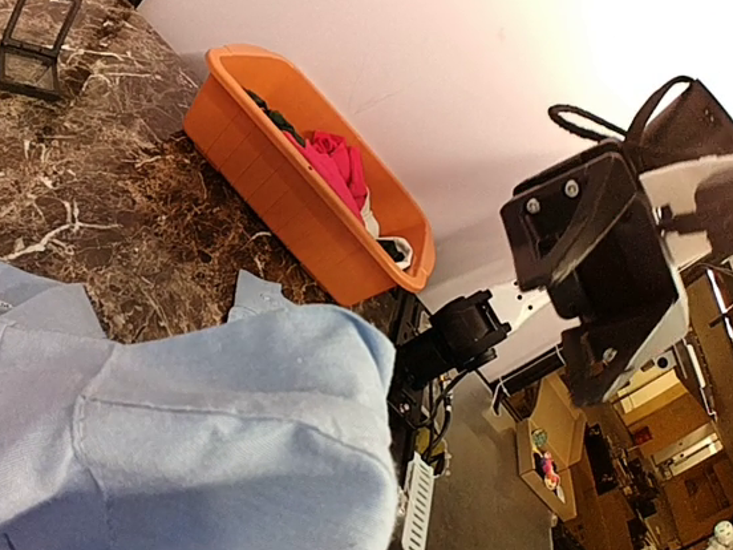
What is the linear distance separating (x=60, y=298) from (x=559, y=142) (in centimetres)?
69.4

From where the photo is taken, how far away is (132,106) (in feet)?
1.501

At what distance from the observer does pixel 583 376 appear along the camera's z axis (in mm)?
170

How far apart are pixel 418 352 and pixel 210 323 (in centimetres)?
29.1

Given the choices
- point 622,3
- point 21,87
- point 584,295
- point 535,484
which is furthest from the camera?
point 535,484

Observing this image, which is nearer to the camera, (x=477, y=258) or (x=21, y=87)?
(x=21, y=87)

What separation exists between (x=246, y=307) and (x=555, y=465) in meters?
0.732

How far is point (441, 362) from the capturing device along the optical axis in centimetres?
56.9

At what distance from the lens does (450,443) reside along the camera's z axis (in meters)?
0.599

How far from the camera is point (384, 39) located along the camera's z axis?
0.651m

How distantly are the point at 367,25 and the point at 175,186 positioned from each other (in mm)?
413

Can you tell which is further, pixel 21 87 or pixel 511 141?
pixel 511 141

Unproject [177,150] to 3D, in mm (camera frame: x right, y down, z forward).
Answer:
(-218, -145, 484)

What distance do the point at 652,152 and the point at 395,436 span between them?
0.400 metres

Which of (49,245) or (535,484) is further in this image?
(535,484)

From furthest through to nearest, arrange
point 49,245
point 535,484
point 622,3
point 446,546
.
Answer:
point 535,484
point 622,3
point 446,546
point 49,245

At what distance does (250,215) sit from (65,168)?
23.6 cm

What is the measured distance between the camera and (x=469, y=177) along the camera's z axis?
0.719m

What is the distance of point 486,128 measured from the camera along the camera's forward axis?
2.232 ft

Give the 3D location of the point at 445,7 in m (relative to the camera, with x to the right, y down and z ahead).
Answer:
(0.125, -0.411, 0.612)

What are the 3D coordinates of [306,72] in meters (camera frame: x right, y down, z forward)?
(-0.097, -0.333, 0.695)

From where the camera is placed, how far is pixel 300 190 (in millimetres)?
490

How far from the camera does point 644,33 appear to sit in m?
0.558
